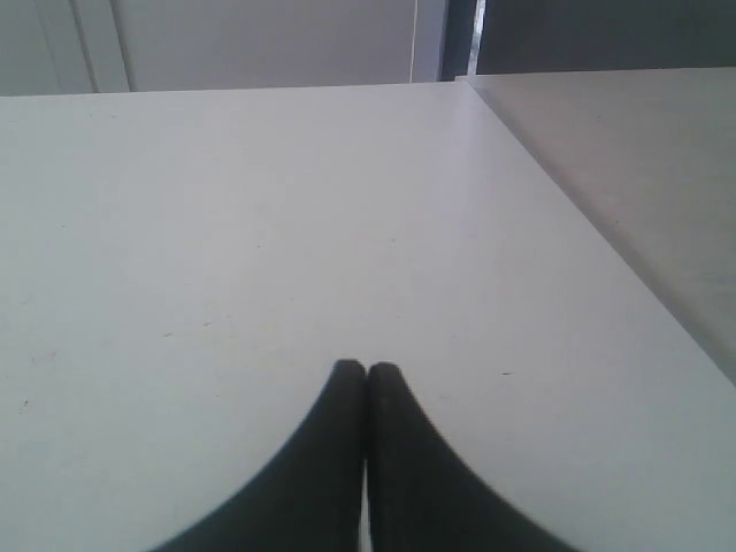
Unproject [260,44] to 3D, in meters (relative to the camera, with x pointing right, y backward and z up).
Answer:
(-0.169, -0.910, 0.328)

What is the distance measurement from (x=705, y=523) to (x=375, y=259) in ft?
0.803

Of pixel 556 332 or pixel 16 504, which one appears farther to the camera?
pixel 556 332

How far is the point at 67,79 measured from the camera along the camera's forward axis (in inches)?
35.42

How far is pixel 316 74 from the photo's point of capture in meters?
0.951

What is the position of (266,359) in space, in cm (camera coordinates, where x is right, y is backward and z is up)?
(-5.9, -33.6, -6.5)

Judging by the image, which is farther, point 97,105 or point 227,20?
point 227,20

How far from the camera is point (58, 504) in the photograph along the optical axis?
264 mm

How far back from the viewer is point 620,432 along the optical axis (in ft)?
0.971

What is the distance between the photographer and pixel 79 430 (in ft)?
0.972

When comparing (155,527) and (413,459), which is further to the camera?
(155,527)

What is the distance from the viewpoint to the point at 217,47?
2.968ft

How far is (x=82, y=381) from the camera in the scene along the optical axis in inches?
12.70

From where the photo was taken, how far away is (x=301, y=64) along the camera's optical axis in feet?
3.077

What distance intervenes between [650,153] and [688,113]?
0.137m

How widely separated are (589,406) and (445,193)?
232 millimetres

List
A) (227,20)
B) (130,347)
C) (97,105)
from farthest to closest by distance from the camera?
(227,20) > (97,105) > (130,347)

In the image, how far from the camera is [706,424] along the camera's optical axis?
0.300 metres

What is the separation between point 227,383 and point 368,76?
74.7 centimetres

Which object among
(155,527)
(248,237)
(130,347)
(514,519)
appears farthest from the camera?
(248,237)

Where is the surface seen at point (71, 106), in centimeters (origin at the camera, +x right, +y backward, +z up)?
(-32.8, -63.7, 15.9)

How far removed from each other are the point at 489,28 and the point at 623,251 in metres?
0.558

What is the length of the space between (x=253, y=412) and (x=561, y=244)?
26.1 cm
